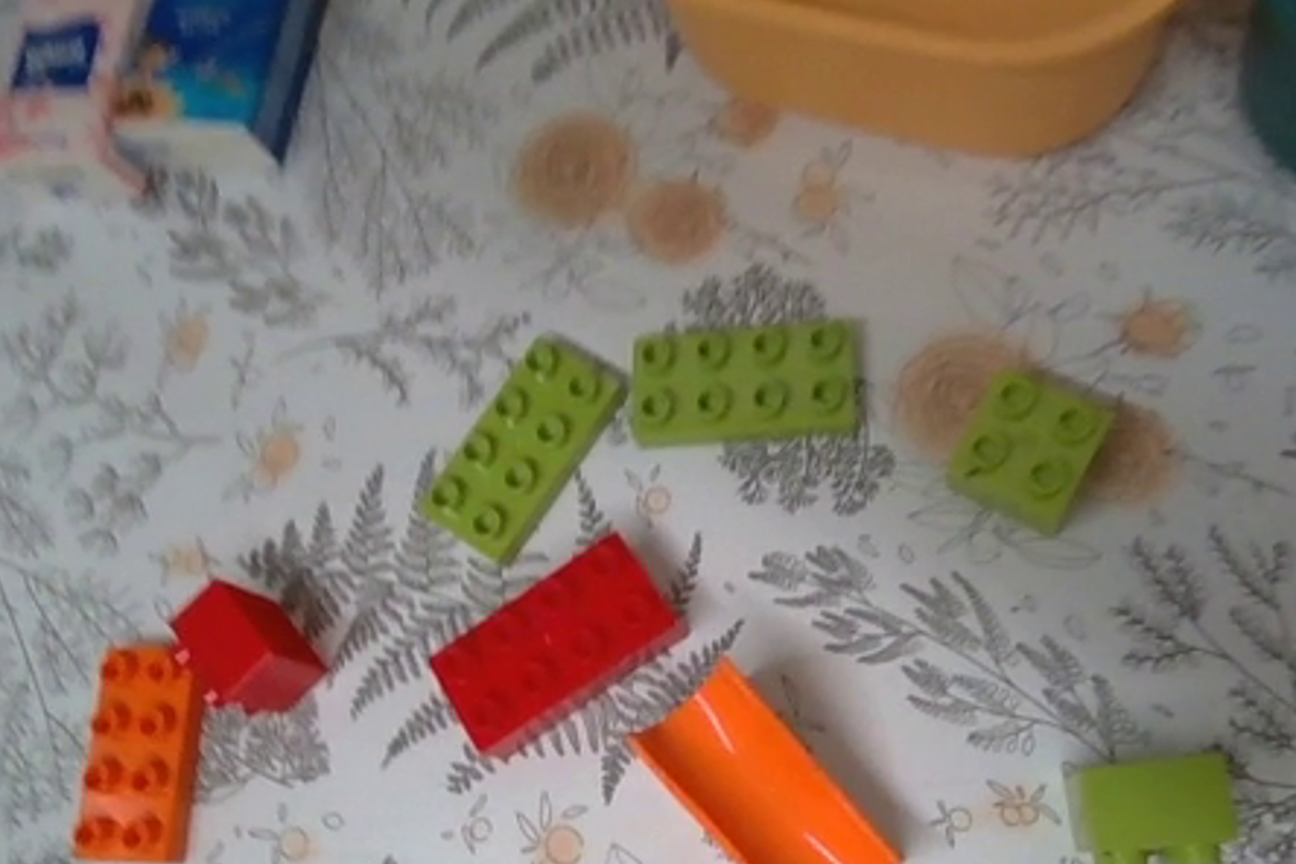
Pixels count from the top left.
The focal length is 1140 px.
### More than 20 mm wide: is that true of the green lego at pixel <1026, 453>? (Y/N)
Y.

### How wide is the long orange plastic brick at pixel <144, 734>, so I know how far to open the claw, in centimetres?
Approx. 3.3 cm.

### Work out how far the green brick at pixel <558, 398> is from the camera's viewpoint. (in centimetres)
Approx. 33.4 cm.

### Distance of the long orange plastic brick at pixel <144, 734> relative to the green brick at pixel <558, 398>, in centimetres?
Approx. 15.5 cm.

